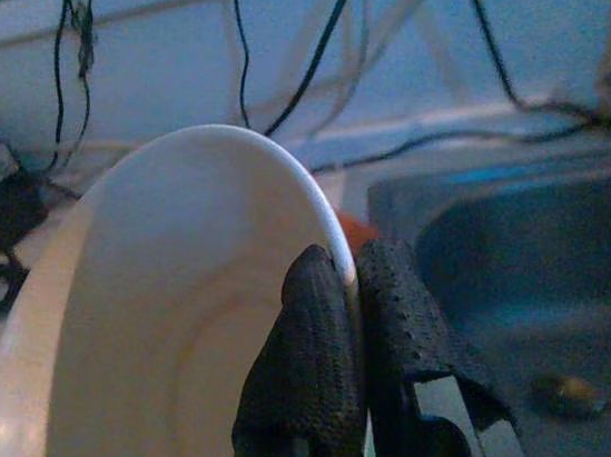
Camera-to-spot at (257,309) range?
6.2 inches.
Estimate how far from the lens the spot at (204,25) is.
17.6 inches.
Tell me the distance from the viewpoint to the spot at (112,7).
17.4 inches.
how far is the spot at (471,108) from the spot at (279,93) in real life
8.0 inches.
